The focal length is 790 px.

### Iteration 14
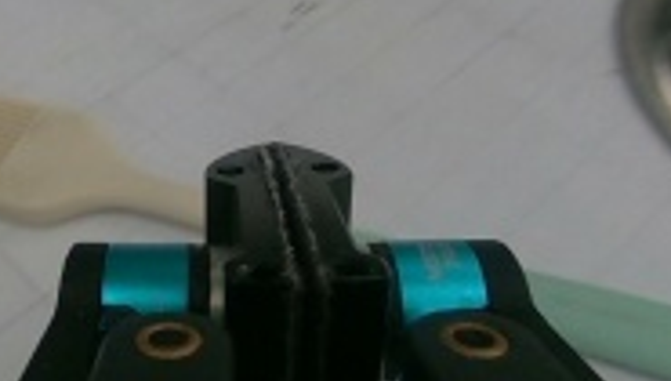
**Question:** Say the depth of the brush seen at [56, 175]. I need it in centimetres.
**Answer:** around 18.2 centimetres


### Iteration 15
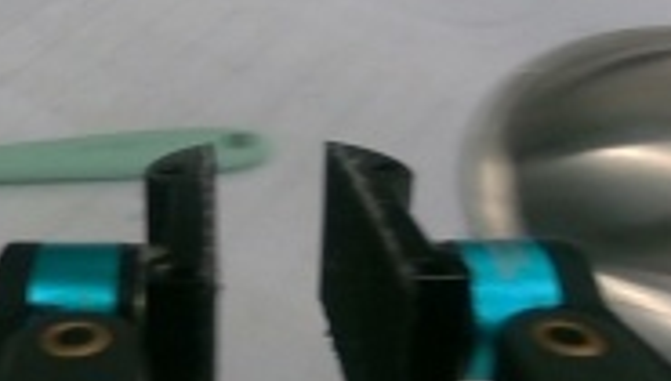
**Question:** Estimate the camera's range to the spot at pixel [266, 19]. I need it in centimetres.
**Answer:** around 26.5 centimetres

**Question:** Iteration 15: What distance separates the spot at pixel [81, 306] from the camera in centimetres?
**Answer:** around 7.8 centimetres

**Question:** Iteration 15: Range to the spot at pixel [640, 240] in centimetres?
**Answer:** around 20.4 centimetres

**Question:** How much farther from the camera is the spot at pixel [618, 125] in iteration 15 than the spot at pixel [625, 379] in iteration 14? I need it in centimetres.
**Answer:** 6.8 centimetres

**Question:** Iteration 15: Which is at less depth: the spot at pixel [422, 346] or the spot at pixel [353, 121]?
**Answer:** the spot at pixel [422, 346]

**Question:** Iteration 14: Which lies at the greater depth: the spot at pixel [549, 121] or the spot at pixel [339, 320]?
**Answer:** the spot at pixel [549, 121]

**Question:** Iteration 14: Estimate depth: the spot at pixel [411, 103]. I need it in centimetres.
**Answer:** around 20.8 centimetres

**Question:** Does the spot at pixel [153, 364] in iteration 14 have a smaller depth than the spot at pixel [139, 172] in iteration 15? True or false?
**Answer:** true

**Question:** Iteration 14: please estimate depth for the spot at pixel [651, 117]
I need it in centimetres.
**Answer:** around 21.1 centimetres

